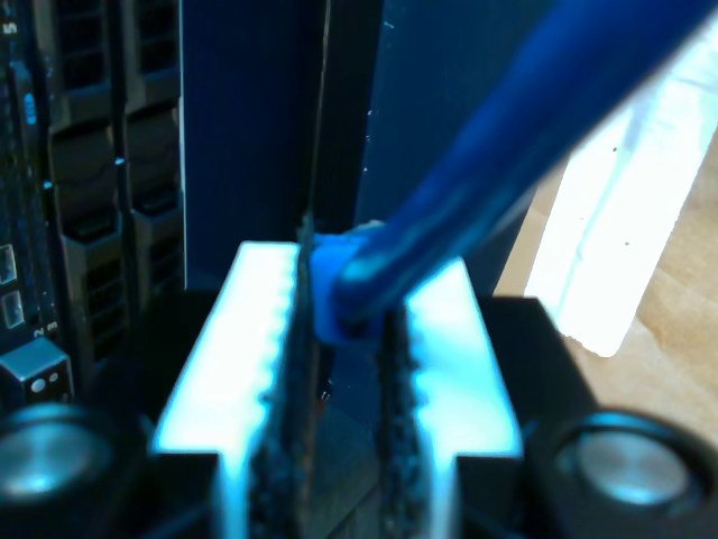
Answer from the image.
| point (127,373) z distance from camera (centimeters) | 7.8 |
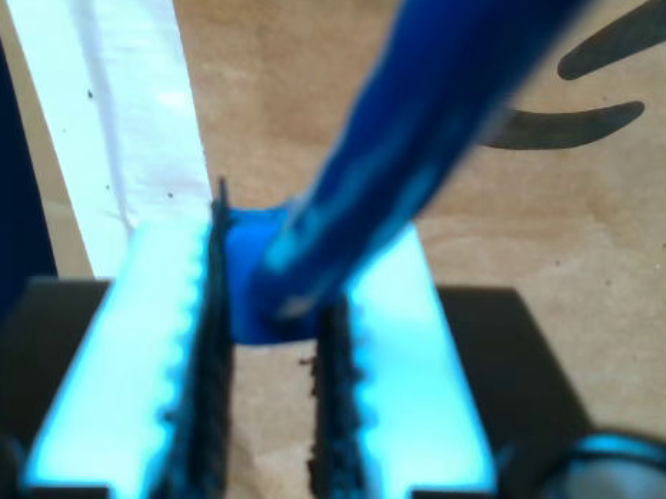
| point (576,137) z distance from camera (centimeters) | 25.2 |
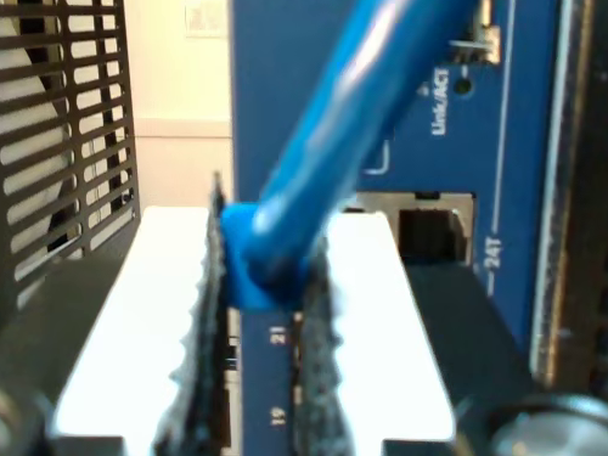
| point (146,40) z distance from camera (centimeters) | 302.8 |
